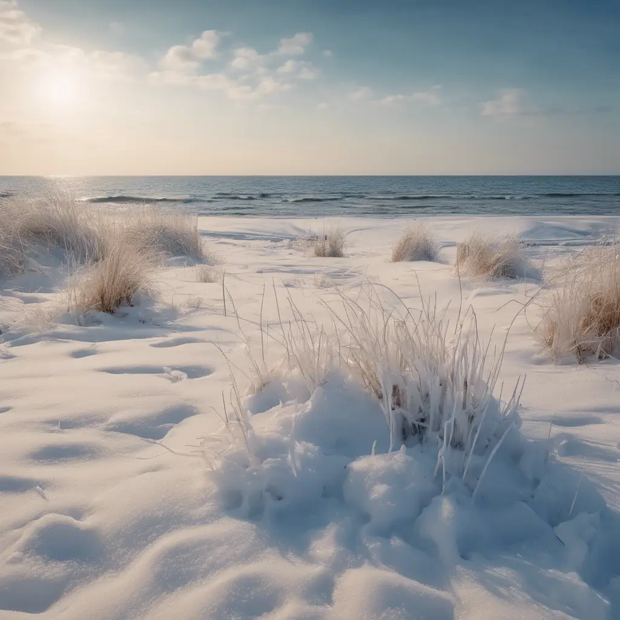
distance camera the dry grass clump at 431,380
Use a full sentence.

Along the camera's viewing axis, the dry grass clump at 431,380 is 7.5ft out.

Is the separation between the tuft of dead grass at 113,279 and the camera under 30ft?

yes

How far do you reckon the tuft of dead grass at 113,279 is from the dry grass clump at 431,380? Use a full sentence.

The actual distance between the tuft of dead grass at 113,279 and the dry grass clump at 431,380 is close to 7.9ft.

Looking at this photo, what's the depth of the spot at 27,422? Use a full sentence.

The camera sees the spot at 27,422 at a depth of 8.1ft.

